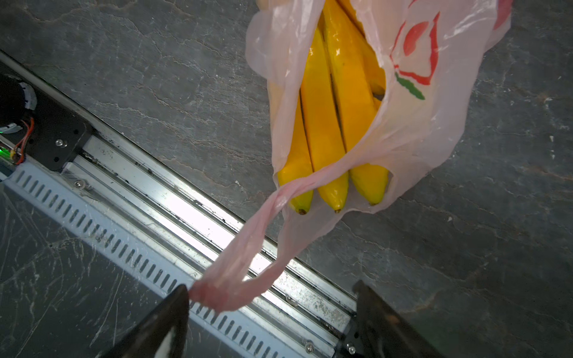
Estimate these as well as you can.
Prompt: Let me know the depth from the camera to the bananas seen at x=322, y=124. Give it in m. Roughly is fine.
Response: 0.17 meters.

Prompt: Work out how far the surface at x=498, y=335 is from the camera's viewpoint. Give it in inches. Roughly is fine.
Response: 10 inches.

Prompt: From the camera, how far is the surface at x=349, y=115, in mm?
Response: 167 millimeters.

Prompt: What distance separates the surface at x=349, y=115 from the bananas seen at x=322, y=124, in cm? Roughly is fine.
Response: 2 centimeters.

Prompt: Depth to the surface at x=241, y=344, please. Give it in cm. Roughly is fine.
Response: 26 centimeters.

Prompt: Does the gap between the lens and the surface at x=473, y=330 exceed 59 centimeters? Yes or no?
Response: No.

